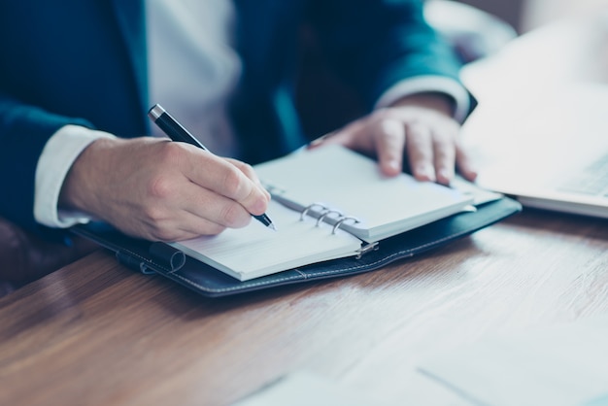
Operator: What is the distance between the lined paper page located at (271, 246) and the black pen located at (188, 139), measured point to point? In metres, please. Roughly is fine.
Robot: about 0.08 metres
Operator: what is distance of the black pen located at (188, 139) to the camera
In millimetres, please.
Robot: about 544 millimetres
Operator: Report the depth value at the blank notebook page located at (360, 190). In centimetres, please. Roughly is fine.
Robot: about 59 centimetres
